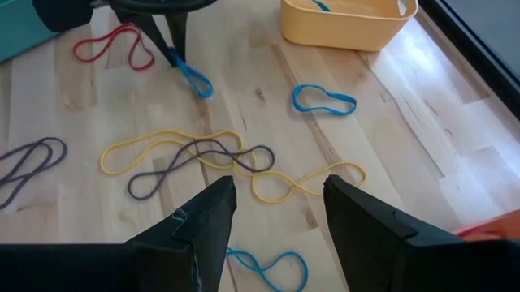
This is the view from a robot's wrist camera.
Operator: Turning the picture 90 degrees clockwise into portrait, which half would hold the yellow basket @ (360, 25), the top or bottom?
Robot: bottom
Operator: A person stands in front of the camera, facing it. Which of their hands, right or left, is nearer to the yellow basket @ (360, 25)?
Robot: left
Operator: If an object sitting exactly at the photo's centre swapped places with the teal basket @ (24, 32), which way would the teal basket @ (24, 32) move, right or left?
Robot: right
